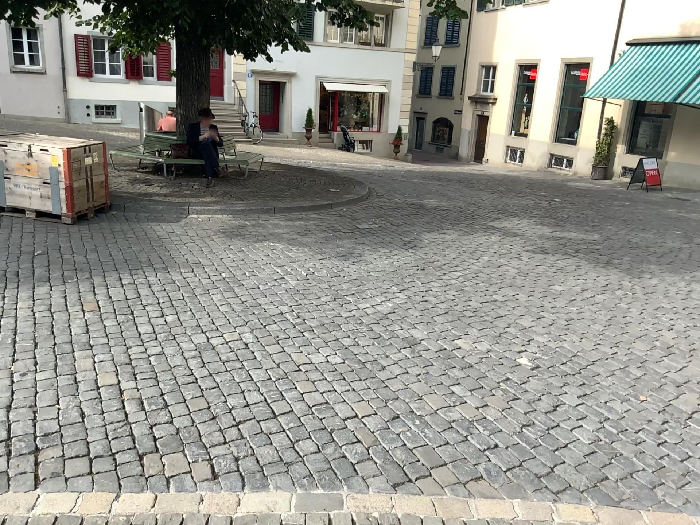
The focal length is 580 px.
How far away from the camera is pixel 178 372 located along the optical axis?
4.09 meters

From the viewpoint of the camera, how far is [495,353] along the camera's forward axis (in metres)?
4.70

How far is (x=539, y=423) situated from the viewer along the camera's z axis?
3781mm

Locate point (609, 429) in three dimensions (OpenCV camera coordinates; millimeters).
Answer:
(1716, 1076, 3768)

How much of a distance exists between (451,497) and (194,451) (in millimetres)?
1433

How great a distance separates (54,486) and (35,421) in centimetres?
65

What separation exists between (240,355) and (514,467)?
210 cm

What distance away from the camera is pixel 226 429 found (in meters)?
3.50

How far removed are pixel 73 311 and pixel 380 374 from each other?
8.69 feet

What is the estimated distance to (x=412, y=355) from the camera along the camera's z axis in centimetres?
458

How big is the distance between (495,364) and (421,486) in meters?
1.64

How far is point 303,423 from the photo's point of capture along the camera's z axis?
3.60 m

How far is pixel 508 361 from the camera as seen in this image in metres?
4.58

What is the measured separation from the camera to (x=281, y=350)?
178 inches

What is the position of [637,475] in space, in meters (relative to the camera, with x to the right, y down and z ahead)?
(1.69, 1.23, 3.35)

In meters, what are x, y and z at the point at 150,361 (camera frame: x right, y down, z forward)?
(-1.40, 0.71, 4.21)

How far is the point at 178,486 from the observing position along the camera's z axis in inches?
118
